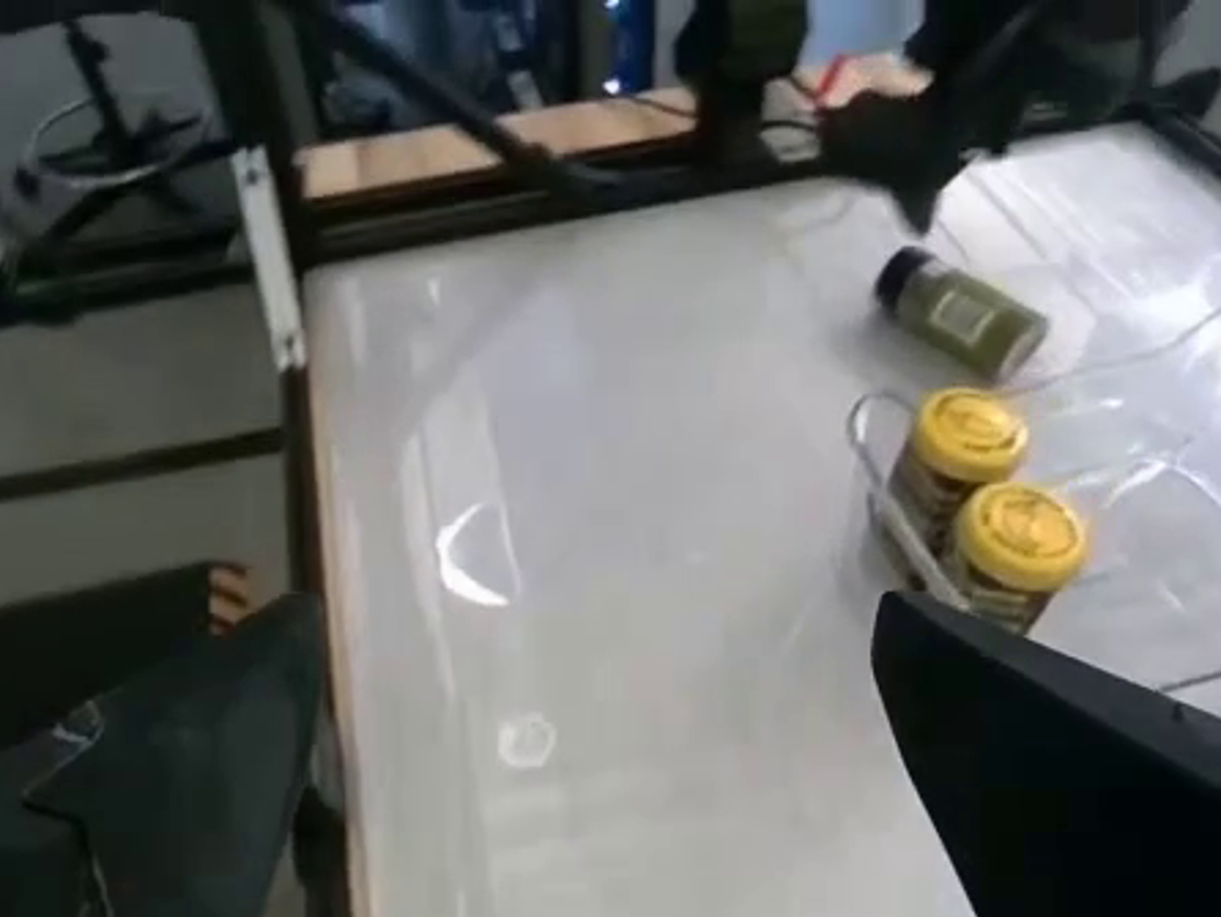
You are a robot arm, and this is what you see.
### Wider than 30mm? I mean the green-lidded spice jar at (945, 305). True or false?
true

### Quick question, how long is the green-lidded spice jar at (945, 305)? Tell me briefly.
Probably 111mm.

